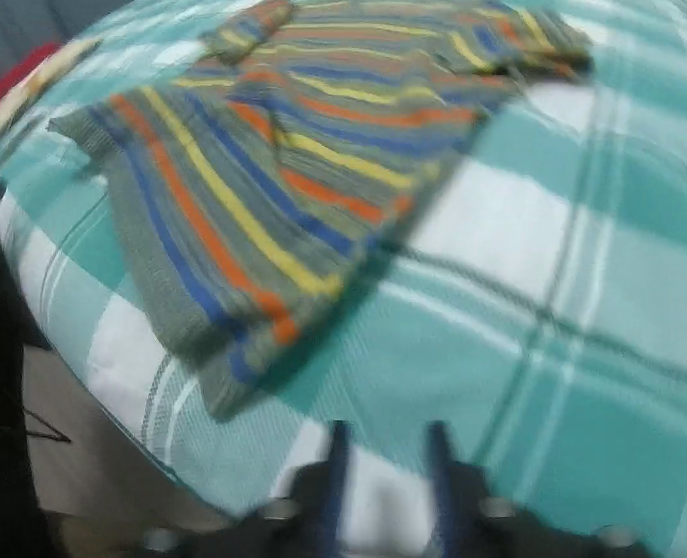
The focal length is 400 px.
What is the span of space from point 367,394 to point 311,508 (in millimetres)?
82

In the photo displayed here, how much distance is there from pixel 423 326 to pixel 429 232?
0.052m

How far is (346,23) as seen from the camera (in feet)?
1.253

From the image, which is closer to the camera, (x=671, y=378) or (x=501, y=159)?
(x=671, y=378)

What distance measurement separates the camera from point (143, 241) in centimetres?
23.7

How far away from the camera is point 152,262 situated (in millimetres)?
225

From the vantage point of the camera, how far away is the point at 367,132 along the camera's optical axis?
24.0cm

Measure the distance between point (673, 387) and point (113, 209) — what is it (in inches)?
14.54

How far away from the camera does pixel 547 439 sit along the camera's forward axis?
0.433ft

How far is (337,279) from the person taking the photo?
187 mm

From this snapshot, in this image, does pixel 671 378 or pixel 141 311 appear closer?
pixel 671 378

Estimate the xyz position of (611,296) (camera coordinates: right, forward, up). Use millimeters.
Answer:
(126, 155, -5)

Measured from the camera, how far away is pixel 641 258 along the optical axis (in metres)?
0.160

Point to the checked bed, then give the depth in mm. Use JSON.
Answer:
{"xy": [636, 289], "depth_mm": 153}

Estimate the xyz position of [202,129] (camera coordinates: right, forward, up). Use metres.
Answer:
(-0.115, 0.289, 0.123)

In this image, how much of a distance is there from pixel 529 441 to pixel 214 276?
0.173 metres

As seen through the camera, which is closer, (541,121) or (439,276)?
(439,276)

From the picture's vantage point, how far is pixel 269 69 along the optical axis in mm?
324

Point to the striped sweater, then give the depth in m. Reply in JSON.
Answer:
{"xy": [283, 161], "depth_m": 0.241}
